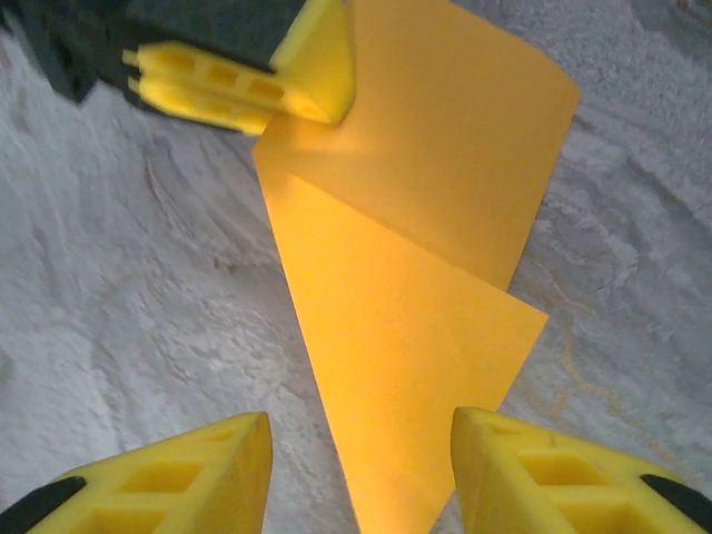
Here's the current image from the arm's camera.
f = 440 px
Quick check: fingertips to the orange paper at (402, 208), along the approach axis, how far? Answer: 8 centimetres in the pointing direction.
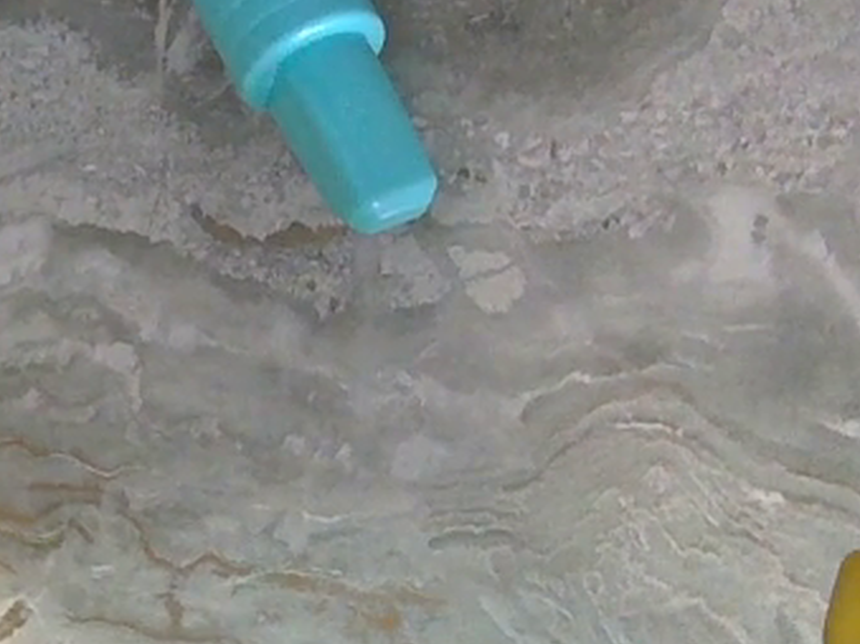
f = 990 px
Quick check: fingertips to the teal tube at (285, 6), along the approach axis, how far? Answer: 12 centimetres in the pointing direction.
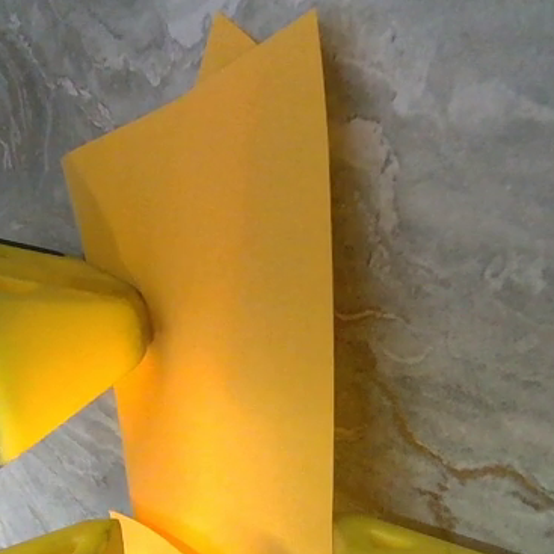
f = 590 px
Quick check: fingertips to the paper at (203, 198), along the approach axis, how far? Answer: 4 centimetres in the pointing direction.
